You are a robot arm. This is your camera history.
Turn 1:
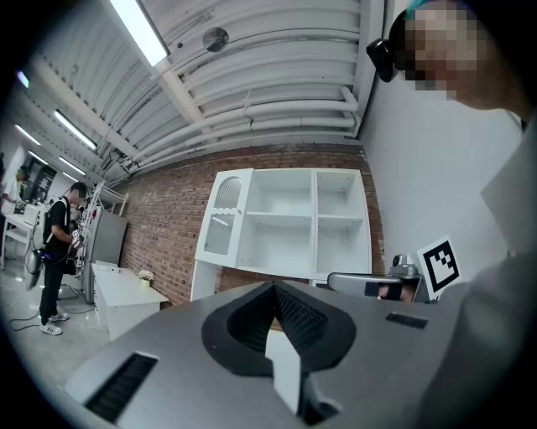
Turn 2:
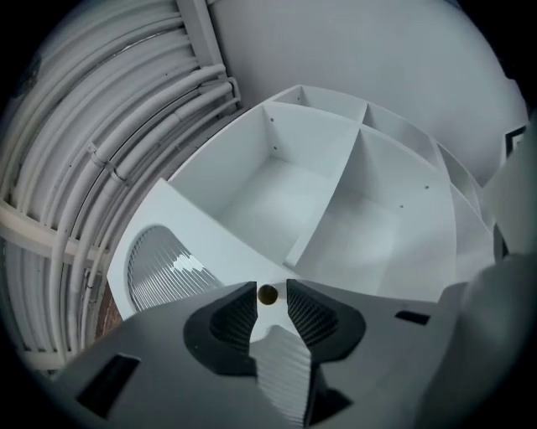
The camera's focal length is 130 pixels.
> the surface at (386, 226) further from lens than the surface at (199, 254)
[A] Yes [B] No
A
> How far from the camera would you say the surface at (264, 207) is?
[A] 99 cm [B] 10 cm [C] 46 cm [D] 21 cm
C
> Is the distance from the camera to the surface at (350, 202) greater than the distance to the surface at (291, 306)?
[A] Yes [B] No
A
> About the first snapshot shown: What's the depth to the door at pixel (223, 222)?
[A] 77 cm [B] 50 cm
A
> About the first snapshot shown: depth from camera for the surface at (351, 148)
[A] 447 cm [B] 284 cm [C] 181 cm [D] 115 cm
D
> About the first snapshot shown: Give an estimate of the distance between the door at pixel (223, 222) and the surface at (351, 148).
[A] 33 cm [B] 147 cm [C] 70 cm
B
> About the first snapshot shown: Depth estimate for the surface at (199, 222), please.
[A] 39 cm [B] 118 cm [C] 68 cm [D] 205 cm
B
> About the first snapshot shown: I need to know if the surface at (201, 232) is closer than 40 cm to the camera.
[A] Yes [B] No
B
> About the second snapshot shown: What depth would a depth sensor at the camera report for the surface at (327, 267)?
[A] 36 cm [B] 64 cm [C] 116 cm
A
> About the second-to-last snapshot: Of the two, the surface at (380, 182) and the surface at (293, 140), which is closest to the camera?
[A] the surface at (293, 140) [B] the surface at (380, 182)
B
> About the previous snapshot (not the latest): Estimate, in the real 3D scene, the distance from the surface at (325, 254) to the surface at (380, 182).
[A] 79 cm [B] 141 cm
A
